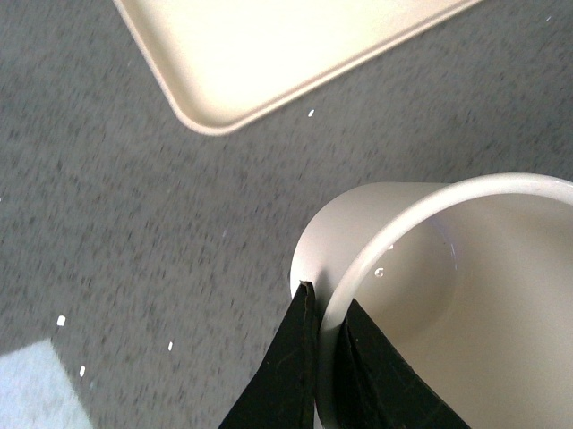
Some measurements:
The range from the camera to the spot at pixel (65, 389) is 9.3 in.
From the viewpoint of this photo, the spot at pixel (346, 332) is 3.1 in away.
The depth of the spot at pixel (503, 29) is 11.1 in.
The spot at pixel (141, 337) lies at roughly 9.6 in from the camera.
The depth at the spot at pixel (293, 148) is 10.4 in.
The depth at the spot at pixel (132, 268) is 9.8 in.
The spot at pixel (369, 254) has a depth from the camera of 3.0 in.
